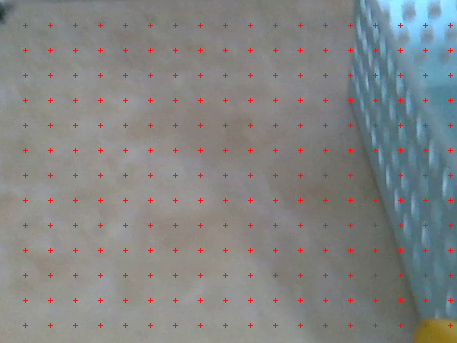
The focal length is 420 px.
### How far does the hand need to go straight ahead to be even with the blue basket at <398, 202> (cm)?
Estimated 10.8 centimetres.

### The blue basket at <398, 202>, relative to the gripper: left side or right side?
Right, no doubt.

